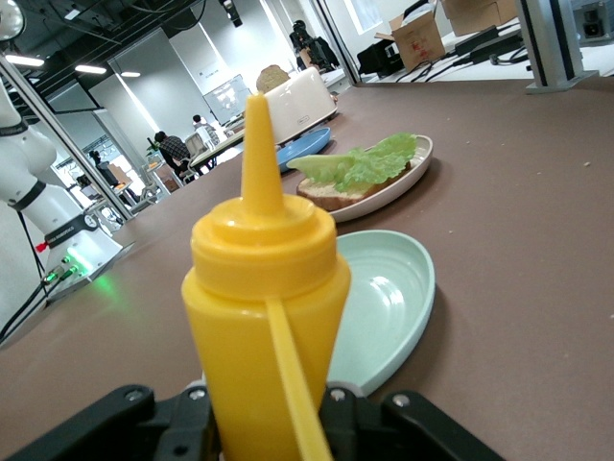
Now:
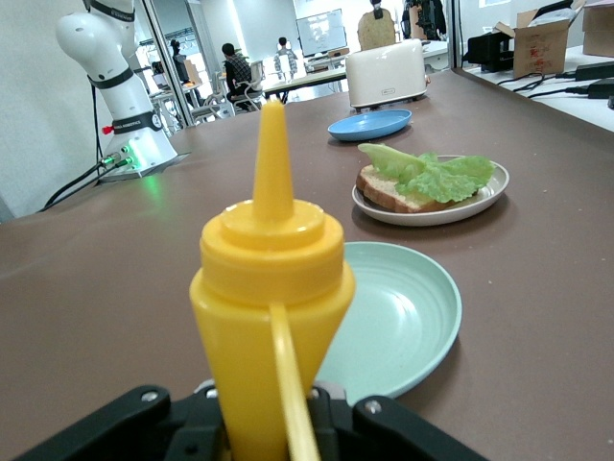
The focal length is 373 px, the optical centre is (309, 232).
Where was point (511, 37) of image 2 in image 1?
[392, 41]
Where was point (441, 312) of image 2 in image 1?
[415, 272]
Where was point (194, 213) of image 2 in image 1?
[152, 291]
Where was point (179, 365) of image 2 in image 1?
hidden
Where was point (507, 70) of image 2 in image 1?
[400, 70]
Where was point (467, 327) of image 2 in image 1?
[443, 276]
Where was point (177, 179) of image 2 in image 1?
[127, 268]
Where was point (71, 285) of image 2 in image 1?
[36, 412]
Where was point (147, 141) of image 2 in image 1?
[86, 244]
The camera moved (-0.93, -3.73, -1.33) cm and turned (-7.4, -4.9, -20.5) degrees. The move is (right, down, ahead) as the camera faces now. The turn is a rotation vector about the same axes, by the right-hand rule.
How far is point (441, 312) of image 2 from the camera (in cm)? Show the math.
Match in image 1: (415, 272)
Lens distortion: small
Corrected for the turn = (415, 272) rotated by (7.4, 4.9, 20.5) degrees = (436, 266)
Parallax in y = 266 − 312 = -46 px
Pixels from centre = 266 − 232 = 34 px
Depth = (focal length × move down − pixels from centre × move ahead) ÷ parallax = (373 × (-3.73) − 34 × (-1.33)) ÷ (-46) = (-1391.29 − (-45.22)) ÷ (-46) = -1346.07 ÷ (-46) = 29.3 cm
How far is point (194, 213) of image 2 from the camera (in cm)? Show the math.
Match in image 1: (152, 291)
Lens distortion: small
Corrected for the turn = (152, 291) rotated by (7.4, 4.9, 20.5) degrees = (186, 191)
Parallax in y = 191 − 213 = -22 px
Pixels from centre = 191 − 232 = -41 px
Depth = (focal length × move down − pixels from centre × move ahead) ÷ parallax = (373 × (-3.73) − (-41) × (-1.33)) ÷ (-22) = (-1391.29 − 54.53) ÷ (-22) = -1445.82 ÷ (-22) = 65.7 cm
